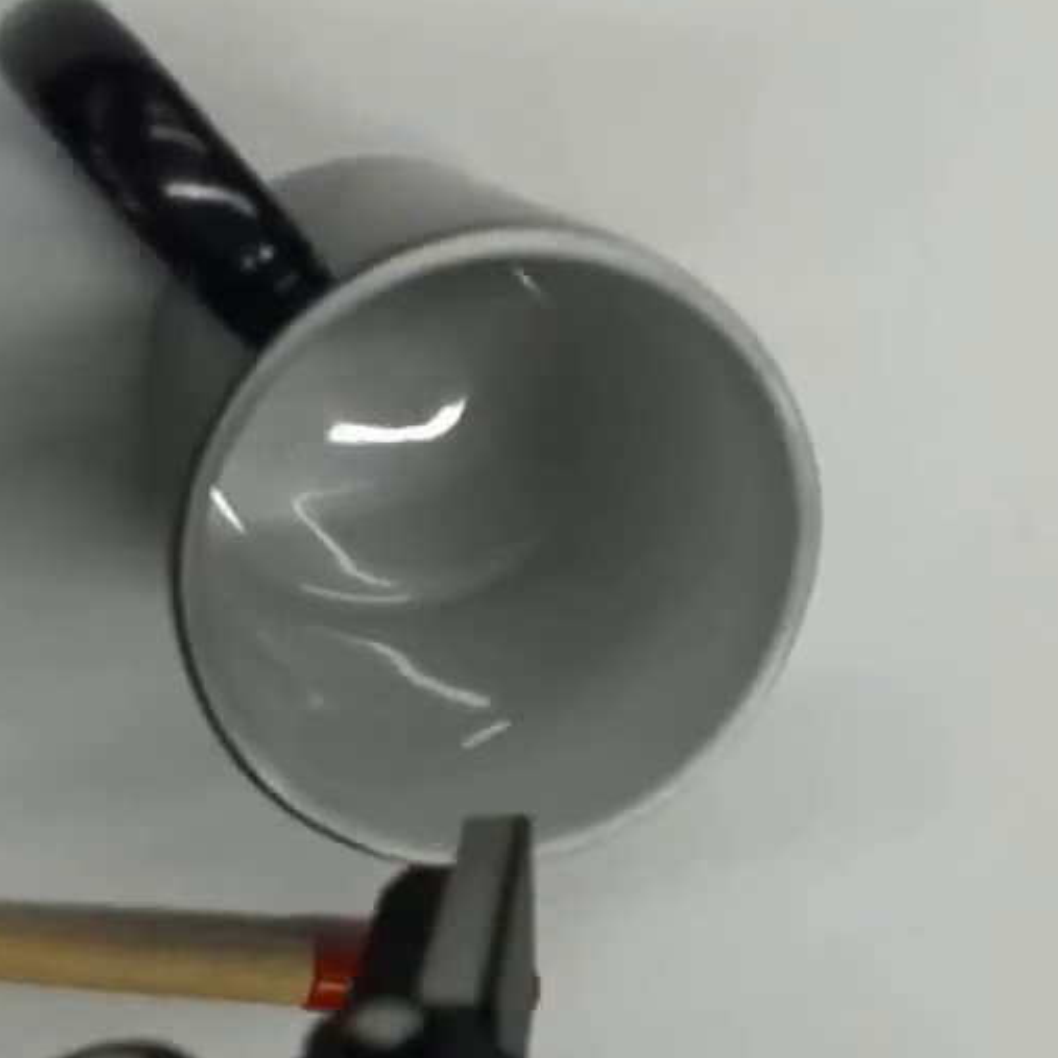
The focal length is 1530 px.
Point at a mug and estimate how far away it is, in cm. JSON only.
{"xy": [476, 424], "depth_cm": 28.0}
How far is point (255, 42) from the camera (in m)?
0.25
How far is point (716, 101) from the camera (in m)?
0.28
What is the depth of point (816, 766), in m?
0.34
